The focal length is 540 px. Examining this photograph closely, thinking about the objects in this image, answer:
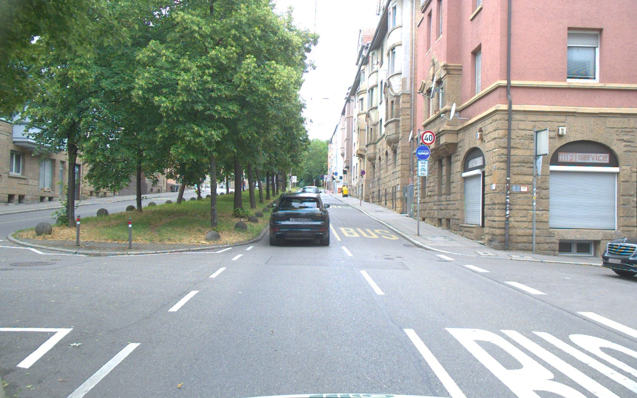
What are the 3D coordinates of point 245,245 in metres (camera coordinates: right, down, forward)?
(-2.59, 1.57, 17.69)

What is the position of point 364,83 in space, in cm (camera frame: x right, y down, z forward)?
(473, -1225, 6148)

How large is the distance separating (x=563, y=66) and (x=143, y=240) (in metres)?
15.3

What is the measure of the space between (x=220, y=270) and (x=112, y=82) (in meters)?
9.19

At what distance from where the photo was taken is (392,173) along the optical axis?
41.0 meters

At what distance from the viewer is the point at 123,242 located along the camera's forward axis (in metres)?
16.9

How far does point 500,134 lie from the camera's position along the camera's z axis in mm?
18455

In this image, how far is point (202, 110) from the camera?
1689 cm

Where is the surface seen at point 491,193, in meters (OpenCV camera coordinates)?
(5.98, -0.06, 19.05)

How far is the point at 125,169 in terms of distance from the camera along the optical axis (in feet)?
58.7

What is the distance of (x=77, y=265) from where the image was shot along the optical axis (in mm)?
11255

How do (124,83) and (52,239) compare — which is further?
(124,83)

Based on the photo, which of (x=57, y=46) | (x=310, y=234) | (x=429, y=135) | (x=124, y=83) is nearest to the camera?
(x=57, y=46)

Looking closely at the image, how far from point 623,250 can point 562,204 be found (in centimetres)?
669

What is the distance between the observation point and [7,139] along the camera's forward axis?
1288 inches

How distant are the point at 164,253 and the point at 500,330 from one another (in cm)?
1125

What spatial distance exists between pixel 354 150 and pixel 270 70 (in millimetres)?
58467

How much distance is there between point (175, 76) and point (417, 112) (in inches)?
738

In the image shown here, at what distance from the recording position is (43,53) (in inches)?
188

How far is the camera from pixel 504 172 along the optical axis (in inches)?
725

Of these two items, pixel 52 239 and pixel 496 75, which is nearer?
pixel 52 239

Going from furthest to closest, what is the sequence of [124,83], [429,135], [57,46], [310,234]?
[429,135] → [124,83] → [310,234] → [57,46]

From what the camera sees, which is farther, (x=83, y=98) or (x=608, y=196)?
(x=608, y=196)
